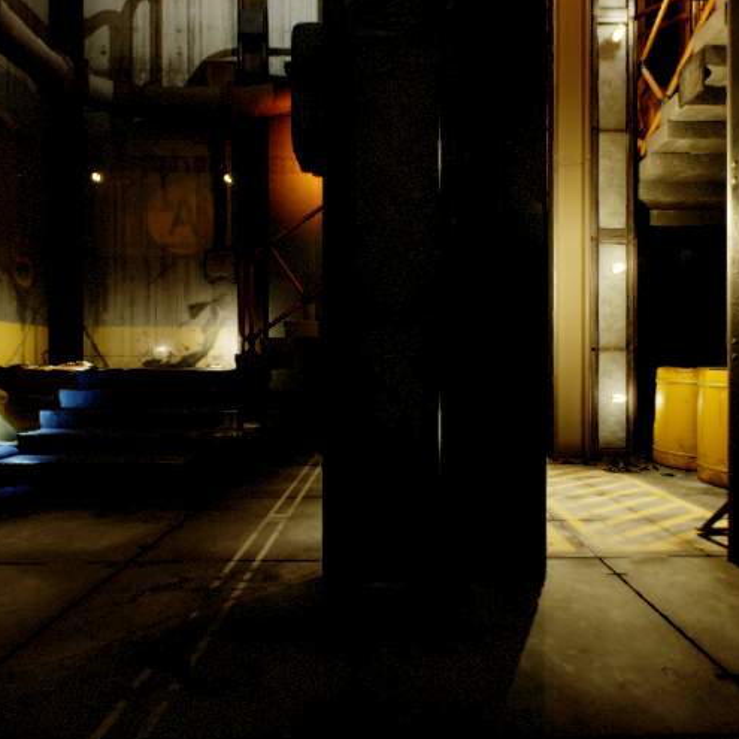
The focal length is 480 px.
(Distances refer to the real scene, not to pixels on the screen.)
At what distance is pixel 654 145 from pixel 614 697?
21.7 ft

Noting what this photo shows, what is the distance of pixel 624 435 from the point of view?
251 inches

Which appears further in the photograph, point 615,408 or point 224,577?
point 615,408

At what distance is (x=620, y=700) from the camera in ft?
5.65

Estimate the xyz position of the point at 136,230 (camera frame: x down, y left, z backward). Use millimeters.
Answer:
(-2605, 4337, -9221)

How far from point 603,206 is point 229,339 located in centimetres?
669

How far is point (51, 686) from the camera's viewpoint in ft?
6.37

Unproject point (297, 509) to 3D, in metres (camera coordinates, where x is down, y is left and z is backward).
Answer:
(1.22, 0.61, -4.20)

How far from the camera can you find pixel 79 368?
7.36m

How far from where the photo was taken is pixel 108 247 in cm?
924

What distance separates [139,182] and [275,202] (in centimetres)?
255

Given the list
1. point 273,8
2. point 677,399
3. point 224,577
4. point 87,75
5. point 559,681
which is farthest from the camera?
point 273,8

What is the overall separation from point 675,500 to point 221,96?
8.96 metres

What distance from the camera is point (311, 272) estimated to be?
9107 millimetres

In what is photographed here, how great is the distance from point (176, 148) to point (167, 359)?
3.95 m

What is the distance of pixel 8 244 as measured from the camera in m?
8.11

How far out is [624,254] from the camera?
250 inches

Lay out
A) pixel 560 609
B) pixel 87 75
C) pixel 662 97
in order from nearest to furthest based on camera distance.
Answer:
1. pixel 560 609
2. pixel 662 97
3. pixel 87 75

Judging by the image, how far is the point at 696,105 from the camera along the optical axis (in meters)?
5.40

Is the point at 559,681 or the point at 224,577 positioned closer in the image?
the point at 559,681

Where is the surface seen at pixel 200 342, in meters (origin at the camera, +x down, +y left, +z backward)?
(-0.51, 3.15, -9.19)

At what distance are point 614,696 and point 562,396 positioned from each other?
4964 mm
